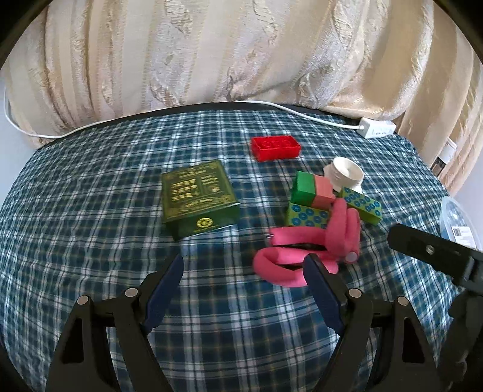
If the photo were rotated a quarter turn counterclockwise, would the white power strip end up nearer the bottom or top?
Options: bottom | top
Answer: top
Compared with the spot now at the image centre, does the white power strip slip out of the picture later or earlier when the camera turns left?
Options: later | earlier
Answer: earlier
